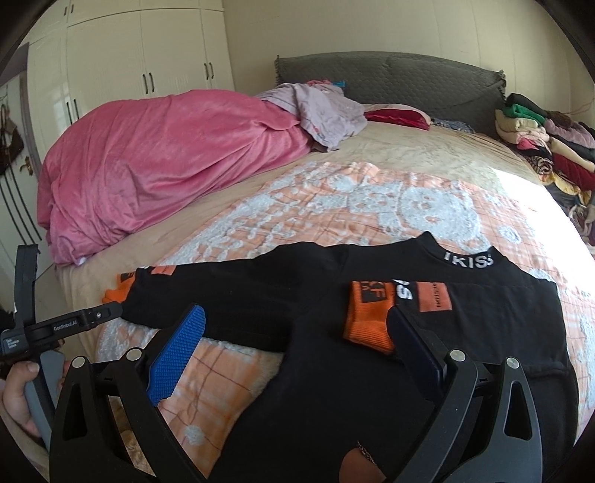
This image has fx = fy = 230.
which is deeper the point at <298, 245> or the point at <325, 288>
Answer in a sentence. Of the point at <298, 245> and the point at <325, 288>, the more remote from the camera is the point at <298, 245>.
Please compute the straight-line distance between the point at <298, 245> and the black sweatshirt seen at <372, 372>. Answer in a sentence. Taking depth into account, the point at <298, 245> and the black sweatshirt seen at <372, 372> are 187 millimeters apart.
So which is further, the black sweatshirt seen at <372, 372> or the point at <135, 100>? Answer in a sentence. Comparing the black sweatshirt seen at <372, 372> with the point at <135, 100>, the object at greater depth is the point at <135, 100>.
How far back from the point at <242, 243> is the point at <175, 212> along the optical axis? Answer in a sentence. The depth offset of the point at <175, 212> relative to the point at <242, 243> is 151 millimeters.
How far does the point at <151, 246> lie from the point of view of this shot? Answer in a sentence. The distance from the camera to the point at <151, 246> comes out to 420 millimeters.
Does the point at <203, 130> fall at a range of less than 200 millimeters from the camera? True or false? false
